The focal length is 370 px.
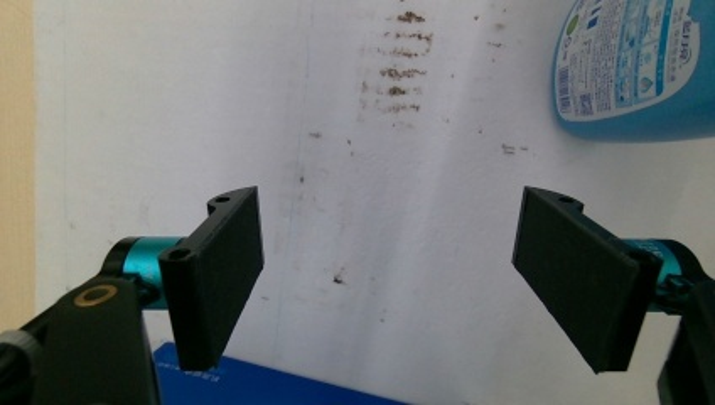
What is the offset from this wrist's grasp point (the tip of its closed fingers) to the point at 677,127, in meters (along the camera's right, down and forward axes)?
(0.107, -0.035, 0.020)

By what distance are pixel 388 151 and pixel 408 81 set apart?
0.046 m

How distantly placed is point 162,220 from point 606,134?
289 millimetres

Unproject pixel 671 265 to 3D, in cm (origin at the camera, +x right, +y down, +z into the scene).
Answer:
(6.4, 1.3, 7.4)

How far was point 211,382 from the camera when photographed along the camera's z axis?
0.866ft

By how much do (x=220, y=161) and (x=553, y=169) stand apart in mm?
225

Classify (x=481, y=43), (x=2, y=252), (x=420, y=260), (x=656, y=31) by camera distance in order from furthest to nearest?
(x=2, y=252), (x=420, y=260), (x=481, y=43), (x=656, y=31)

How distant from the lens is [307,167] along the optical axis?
253 millimetres

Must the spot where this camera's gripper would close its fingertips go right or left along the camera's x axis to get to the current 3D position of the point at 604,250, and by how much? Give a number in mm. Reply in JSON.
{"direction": "right", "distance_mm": 39}

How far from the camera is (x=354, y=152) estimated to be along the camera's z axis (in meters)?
0.247

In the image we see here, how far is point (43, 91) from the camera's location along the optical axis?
0.882 ft

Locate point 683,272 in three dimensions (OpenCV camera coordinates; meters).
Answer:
(0.066, 0.014, 0.073)

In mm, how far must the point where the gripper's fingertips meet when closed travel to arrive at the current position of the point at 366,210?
139

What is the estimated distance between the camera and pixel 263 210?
10.33 inches

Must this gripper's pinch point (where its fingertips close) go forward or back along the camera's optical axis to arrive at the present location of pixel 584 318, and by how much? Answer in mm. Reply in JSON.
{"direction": "back", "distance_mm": 36}

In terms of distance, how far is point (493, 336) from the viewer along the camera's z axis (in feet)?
0.842

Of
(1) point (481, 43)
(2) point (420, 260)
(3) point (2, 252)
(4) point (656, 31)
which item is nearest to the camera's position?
(4) point (656, 31)

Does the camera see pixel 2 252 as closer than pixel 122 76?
No

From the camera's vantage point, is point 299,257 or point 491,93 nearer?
point 491,93

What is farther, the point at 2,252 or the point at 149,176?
the point at 2,252

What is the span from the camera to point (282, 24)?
0.239m

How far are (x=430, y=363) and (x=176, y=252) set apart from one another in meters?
0.238

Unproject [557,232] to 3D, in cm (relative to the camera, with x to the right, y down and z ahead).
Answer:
(4.8, 0.7, 8.7)

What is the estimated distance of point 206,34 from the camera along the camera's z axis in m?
0.247

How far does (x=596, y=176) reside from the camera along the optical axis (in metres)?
0.230

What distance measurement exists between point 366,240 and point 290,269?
0.060 meters

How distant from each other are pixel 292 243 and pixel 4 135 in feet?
0.784
